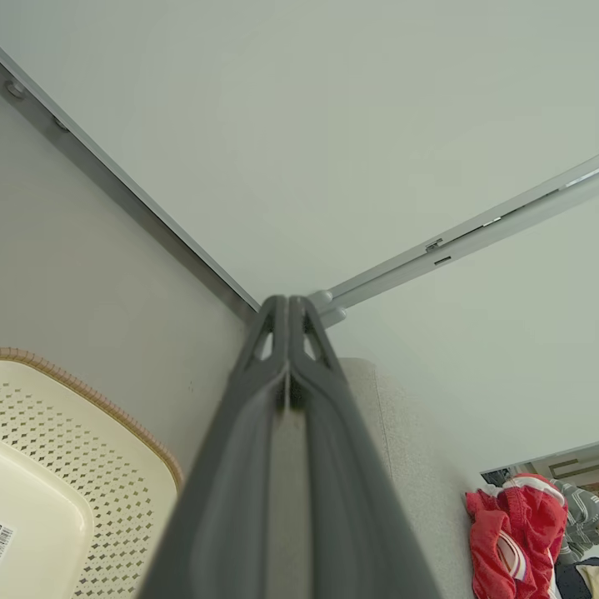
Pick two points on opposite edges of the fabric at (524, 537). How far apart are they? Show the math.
Physical size ≈ 12.3 cm
Edges: (470, 537), (561, 537)
Apparent size = 561 − 470 = 91 px
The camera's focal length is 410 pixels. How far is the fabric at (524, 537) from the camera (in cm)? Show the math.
Depth = focal length × physical size / apparent size = 410 × 12.3 / 91 = 55.4 cm
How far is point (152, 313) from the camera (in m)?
0.76
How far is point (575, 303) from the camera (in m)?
0.90
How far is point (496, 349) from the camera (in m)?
1.00
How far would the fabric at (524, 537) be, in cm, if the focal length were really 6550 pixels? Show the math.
Depth = focal length × physical size / apparent size = 6550 × 12.3 / 91 = 885.3 cm
